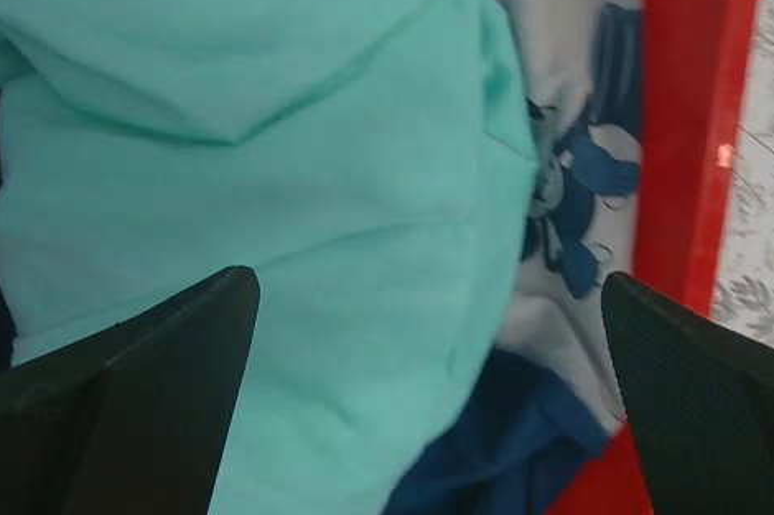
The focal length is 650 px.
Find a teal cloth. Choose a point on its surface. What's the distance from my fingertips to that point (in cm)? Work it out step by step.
Where the fingertips would meet: pixel (424, 283), depth ≈ 14.9 cm
Teal cloth: pixel (251, 58), depth ≈ 17.8 cm
Forward = object depth - fingertip depth = 17.8 - 14.9 = 2.9 cm
Right of the fingertips ≈ -4.8 cm
Down from the fingertips ≈ -5.9 cm
Straight-line distance = sqrt(forward^2 + right^2 + down^2) = sqrt(2.9^2 + (-4.8)^2 + (-5.9)^2) = 8.1 cm
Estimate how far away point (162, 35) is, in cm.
16.9
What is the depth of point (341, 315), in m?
0.202
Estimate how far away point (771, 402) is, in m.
0.075
